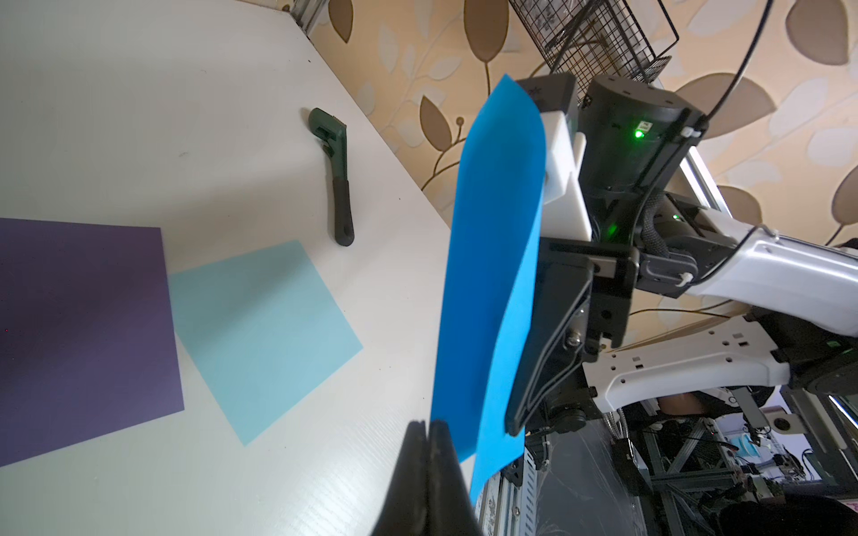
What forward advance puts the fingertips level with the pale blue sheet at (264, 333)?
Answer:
That'd be 16.4 centimetres.
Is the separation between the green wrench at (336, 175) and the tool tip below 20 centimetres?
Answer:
No.
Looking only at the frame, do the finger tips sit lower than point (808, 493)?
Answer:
No.
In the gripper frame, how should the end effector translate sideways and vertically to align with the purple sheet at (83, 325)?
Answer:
The in-plane displacement from the gripper axis to the purple sheet at (83, 325) amounts to 23.4 centimetres left and 3.8 centimetres down.
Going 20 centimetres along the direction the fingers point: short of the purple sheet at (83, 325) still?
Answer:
No.
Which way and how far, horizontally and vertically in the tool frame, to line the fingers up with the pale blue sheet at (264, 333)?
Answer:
It's 15.4 centimetres left and 9.4 centimetres down in the gripper's frame.
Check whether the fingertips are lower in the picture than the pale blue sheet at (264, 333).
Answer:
Yes.
